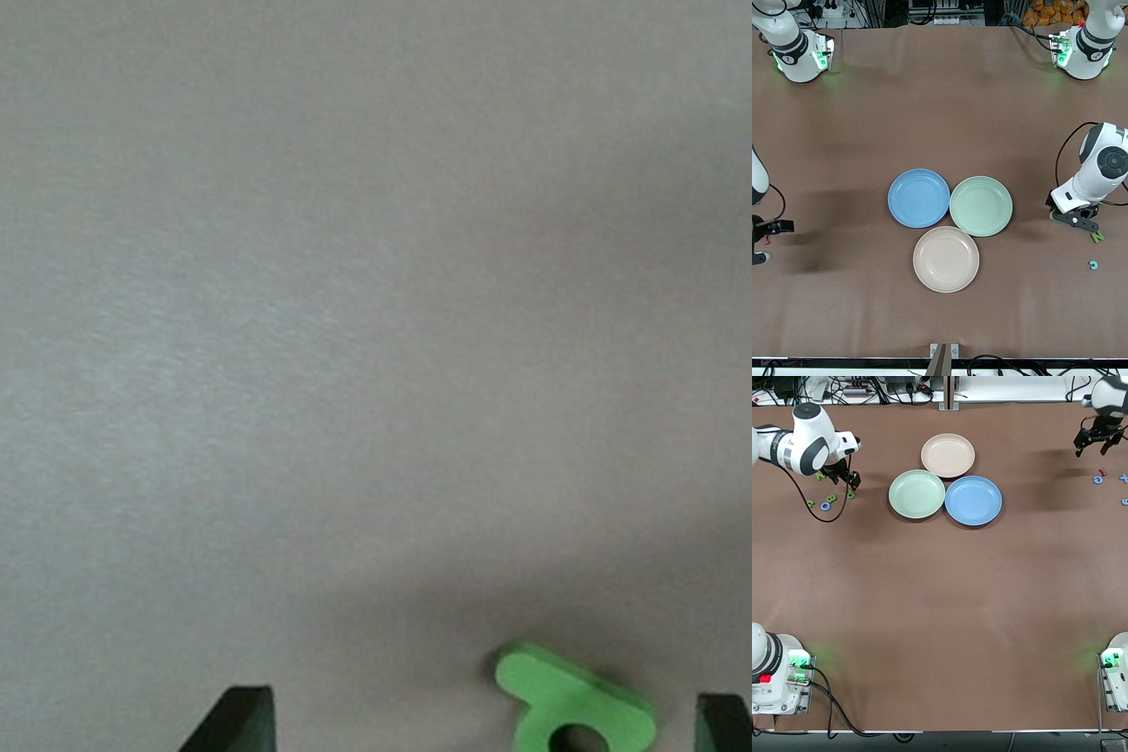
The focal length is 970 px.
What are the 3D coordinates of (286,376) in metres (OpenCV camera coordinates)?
(-0.016, 0.000, 0.189)

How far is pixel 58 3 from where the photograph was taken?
0.626 ft

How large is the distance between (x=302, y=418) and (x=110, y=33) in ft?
0.260

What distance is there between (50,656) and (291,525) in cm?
5.7

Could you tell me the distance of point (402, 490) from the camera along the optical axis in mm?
186

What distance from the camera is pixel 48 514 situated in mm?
201

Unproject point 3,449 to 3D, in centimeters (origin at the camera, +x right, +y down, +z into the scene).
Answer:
(-7.1, 1.5, 20.2)

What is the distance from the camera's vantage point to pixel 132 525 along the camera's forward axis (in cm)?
19.8

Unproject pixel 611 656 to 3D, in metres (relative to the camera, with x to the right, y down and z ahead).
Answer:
(0.046, 0.055, 0.181)

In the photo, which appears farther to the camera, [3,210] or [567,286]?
[3,210]

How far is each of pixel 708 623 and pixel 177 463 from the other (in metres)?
0.107

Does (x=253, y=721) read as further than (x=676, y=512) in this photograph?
No

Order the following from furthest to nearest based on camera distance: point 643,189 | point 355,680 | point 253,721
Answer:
point 355,680 → point 643,189 → point 253,721

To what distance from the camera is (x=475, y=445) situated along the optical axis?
18.3 cm

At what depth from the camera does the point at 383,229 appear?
7.18 inches

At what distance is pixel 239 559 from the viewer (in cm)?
19.4

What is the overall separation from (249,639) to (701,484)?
93 millimetres

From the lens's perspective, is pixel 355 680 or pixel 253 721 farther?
pixel 355 680

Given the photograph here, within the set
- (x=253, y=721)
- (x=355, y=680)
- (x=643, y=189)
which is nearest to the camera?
(x=253, y=721)

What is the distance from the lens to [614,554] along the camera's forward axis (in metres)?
0.179

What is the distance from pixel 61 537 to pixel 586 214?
120 millimetres

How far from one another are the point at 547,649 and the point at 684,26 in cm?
12.0

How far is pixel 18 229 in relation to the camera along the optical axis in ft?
0.645
